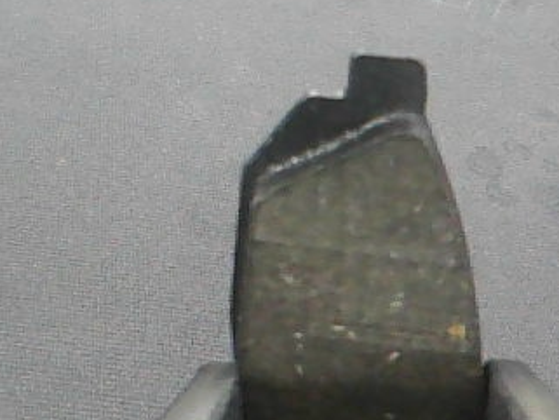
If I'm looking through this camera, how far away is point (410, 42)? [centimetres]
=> 53.0 centimetres
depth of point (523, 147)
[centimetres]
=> 45.8 centimetres
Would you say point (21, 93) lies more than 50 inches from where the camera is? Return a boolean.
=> False
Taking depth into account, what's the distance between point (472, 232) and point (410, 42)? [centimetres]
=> 16.5 centimetres
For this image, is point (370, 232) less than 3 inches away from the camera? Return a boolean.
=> False
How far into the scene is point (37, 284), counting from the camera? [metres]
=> 0.398 metres
